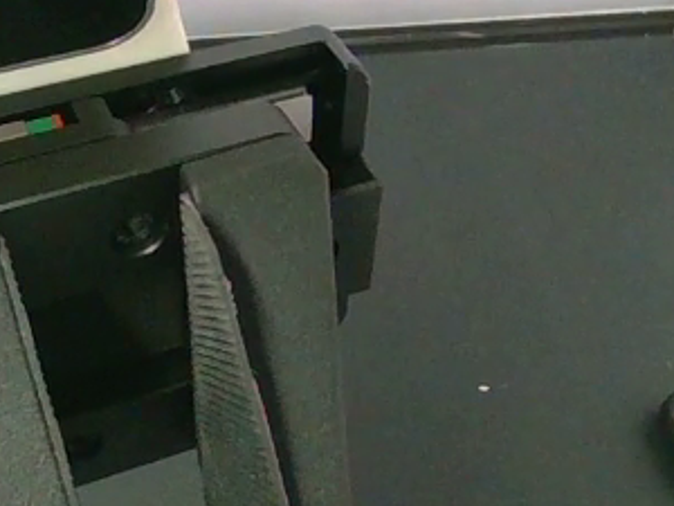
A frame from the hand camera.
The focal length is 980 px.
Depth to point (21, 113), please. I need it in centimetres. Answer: 14.0
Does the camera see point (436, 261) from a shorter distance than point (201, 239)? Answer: no
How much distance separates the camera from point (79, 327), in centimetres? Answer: 14.6
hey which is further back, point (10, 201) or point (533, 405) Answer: point (533, 405)
